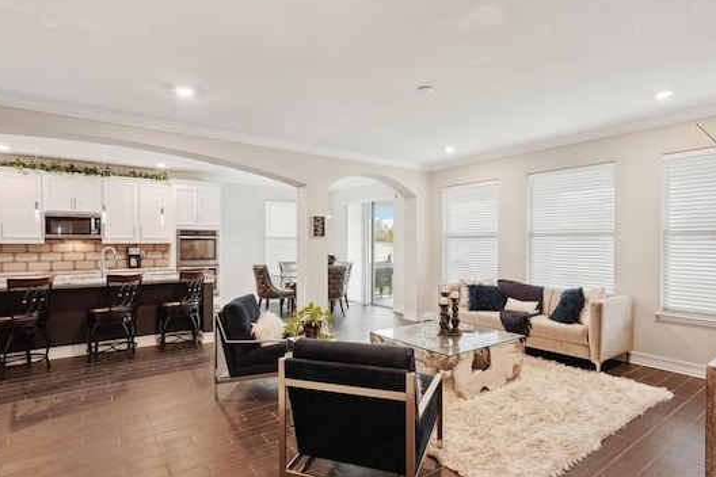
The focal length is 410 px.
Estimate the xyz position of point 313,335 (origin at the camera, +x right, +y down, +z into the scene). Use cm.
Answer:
(-38, 86, 365)

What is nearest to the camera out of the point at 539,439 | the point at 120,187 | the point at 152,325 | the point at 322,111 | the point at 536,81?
the point at 539,439

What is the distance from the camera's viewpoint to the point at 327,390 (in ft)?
7.10

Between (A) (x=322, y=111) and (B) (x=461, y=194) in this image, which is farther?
(B) (x=461, y=194)

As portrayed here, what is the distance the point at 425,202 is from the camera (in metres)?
7.38

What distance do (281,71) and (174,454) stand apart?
300 cm

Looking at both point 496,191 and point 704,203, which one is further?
point 496,191

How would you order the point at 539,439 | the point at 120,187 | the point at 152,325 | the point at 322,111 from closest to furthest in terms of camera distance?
the point at 539,439, the point at 322,111, the point at 152,325, the point at 120,187

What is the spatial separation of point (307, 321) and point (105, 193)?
5.41 meters

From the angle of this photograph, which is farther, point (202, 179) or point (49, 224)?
point (202, 179)

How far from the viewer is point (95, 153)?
6.70 m

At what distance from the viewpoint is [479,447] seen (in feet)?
9.10

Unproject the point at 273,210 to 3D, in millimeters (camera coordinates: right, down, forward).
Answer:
(-1984, -653, 9871)

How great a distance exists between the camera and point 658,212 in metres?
4.47

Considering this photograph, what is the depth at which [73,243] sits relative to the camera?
722 cm

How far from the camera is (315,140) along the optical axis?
18.3 ft

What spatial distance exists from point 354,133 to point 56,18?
3.13 meters

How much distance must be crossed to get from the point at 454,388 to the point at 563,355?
2097mm

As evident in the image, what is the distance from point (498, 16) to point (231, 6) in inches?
64.5

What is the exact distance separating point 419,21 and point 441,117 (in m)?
1.98

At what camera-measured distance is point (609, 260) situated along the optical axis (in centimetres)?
498

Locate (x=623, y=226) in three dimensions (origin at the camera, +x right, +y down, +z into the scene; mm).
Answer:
(3224, -140, 4783)

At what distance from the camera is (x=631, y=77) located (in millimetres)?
3431
